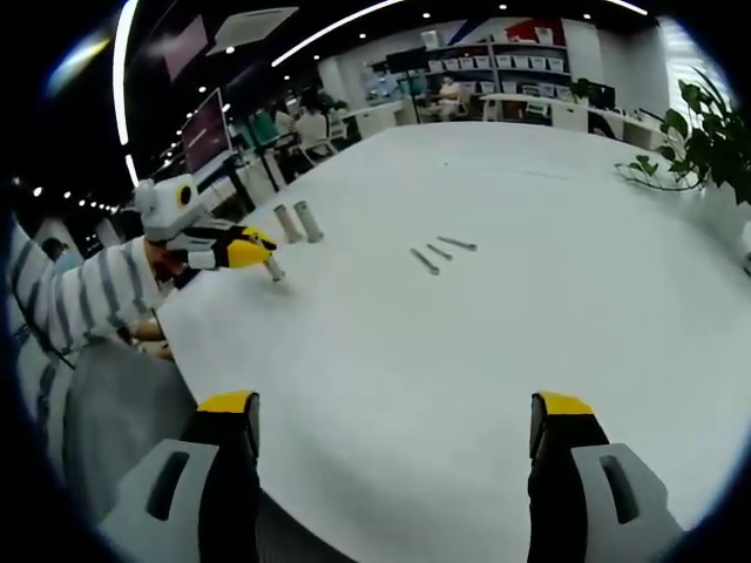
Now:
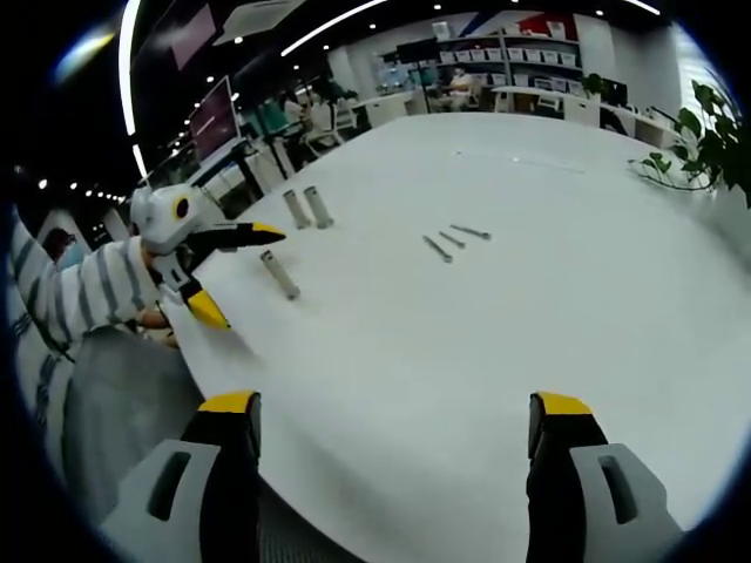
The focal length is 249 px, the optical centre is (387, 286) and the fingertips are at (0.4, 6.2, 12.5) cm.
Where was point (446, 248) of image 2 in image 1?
[434, 260]
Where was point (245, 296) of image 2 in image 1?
[239, 308]
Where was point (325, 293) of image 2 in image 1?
[318, 306]
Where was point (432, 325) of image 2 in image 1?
[422, 335]
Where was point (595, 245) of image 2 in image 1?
[583, 251]
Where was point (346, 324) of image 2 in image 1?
[338, 335]
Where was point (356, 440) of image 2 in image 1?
[351, 447]
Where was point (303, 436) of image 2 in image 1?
[299, 444]
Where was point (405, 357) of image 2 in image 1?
[396, 366]
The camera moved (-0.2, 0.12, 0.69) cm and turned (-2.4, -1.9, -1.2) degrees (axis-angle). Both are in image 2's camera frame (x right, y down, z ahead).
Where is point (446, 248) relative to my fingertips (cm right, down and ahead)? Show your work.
Same point in image 1: (434, 260)
Lens distortion: small
With the camera's turn undone = (434, 260) rotated by (2.4, 1.9, 1.2) degrees = (444, 250)
Parallax in x = 444 − 446 = -2 px, too small to triangulate
Estimated depth ≈ 25.6 cm
Right of the camera ≈ 6.3 cm
Down from the camera ≈ -4.1 cm
Offset = (right, down, depth) − fingertips = (6.3, -4.1, 25.6) − (0.4, 6.2, 12.5) = (5.9, -10.3, 13.1) cm
Is that point where the fingertips would close? no
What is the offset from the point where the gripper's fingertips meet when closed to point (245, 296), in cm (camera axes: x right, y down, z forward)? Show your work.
Same point in image 1: (239, 308)
Lens distortion: too large to triangulate
Estimated depth ≈ 29.4 cm
Right of the camera ≈ -18.9 cm
Down from the camera ≈ 1.3 cm
Offset = (right, down, depth) − fingertips = (-18.9, 1.3, 29.4) − (0.4, 6.2, 12.5) = (-19.3, -4.9, 16.9) cm
Is that point where the fingertips would close? no
